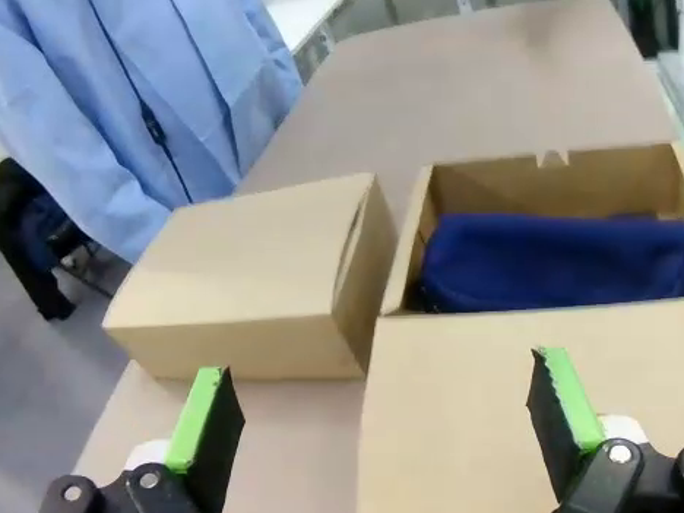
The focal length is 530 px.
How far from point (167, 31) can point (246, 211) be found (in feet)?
1.032

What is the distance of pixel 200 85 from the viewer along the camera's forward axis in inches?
27.32

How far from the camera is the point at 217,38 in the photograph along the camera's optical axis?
0.721 metres

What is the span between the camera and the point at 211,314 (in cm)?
41.7

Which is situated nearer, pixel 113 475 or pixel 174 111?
pixel 113 475

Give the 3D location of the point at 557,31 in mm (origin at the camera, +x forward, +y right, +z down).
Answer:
(795, 365, -382)

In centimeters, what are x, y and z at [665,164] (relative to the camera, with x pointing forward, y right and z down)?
(39.5, 28.0, -7.7)

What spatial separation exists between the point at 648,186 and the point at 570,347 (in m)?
0.216

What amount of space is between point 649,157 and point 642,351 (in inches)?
8.22

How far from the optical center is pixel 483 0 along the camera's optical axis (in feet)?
7.865

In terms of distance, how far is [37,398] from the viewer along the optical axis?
1713 mm

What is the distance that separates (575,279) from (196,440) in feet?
1.039

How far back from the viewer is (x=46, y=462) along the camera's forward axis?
1.472 metres

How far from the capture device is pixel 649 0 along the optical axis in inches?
70.84

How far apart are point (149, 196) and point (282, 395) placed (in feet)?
1.154

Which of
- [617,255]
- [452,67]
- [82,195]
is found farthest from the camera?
[452,67]

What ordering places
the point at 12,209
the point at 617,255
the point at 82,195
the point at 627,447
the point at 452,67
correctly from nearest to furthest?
the point at 627,447 → the point at 617,255 → the point at 82,195 → the point at 452,67 → the point at 12,209

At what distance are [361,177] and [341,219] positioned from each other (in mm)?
61

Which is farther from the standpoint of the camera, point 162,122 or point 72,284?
point 72,284

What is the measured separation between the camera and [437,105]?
0.724m

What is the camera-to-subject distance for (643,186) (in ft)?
1.368

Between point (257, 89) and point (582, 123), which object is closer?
point (582, 123)

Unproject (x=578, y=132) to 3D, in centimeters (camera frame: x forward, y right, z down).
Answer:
(57.5, 27.9, -14.6)
